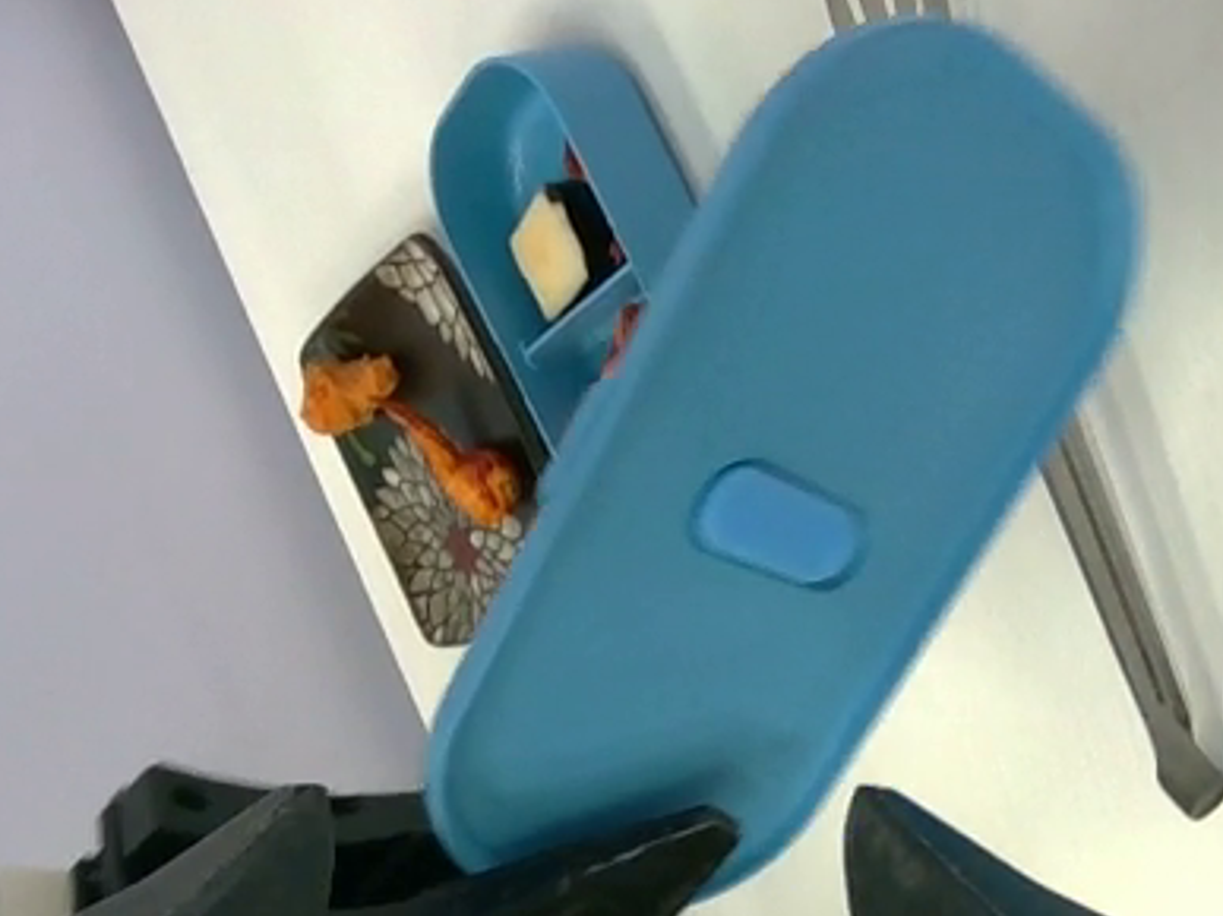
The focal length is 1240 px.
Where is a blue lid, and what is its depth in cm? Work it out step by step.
Position in the image: (880, 323)
Opposite edges: (584, 836), (1024, 65)
Size in the image = √((1024 - 584)² + (836 - 65)²) = 888 px
Real size ≈ 17.0 cm
Distance = focal length · real size / size in the image = 1240 · 17.0 / 888 = 23.7 cm
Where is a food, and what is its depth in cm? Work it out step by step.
Position in the image: (564, 244)
Opposite edges: (538, 194), (584, 288)
Size in the image = √((584 - 538)² + (288 - 194)²) = 105 px
Real size ≈ 4.1 cm
Distance = focal length · real size / size in the image = 1240 · 4.1 / 105 = 48.4 cm
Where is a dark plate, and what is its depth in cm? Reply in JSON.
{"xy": [402, 314], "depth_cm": 61.9}
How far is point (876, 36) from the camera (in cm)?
20.1
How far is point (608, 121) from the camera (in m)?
0.429
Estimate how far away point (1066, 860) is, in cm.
43.7
